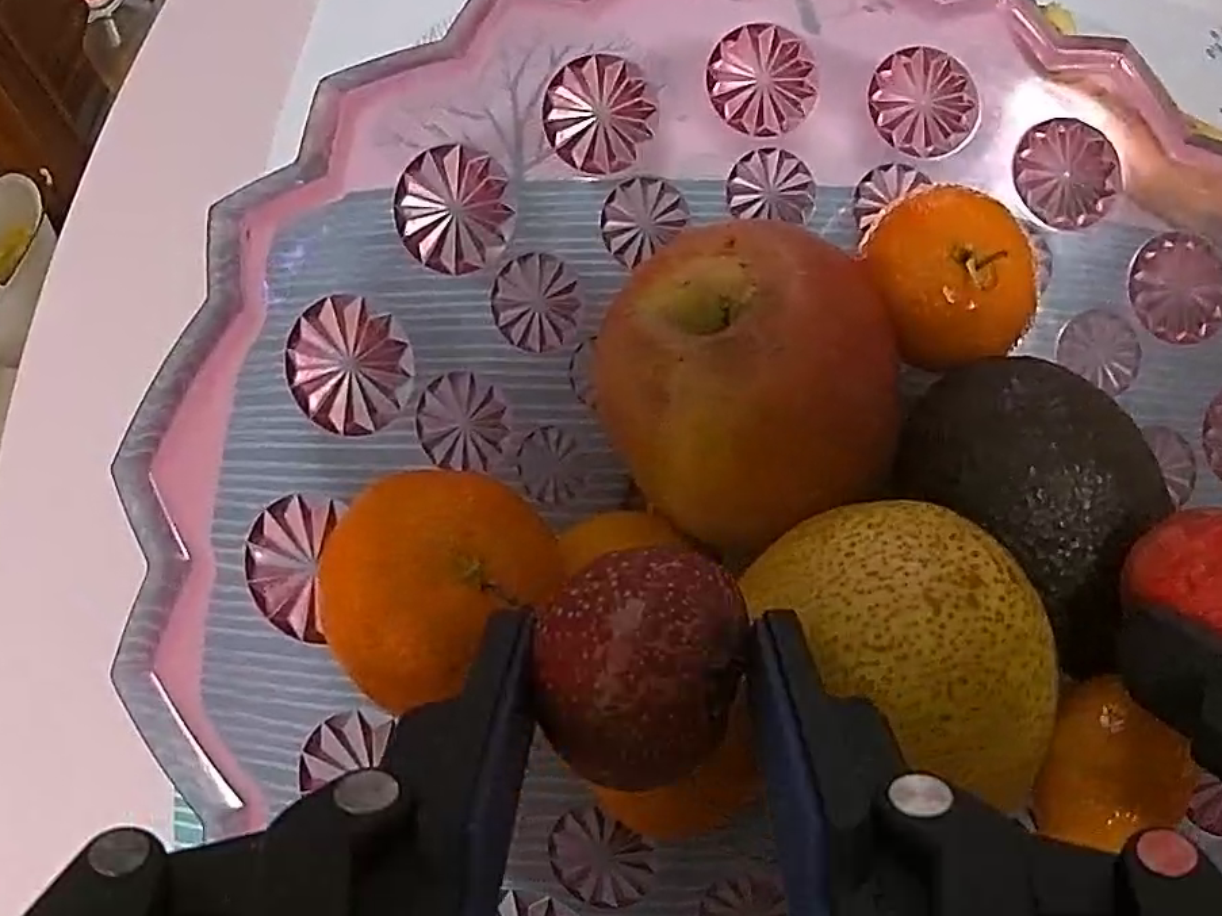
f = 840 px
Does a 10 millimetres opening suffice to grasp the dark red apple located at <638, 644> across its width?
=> No
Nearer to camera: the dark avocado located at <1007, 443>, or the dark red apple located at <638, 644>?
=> The dark red apple
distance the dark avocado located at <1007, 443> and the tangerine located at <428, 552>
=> 111 millimetres
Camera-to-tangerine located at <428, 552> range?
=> 133 millimetres
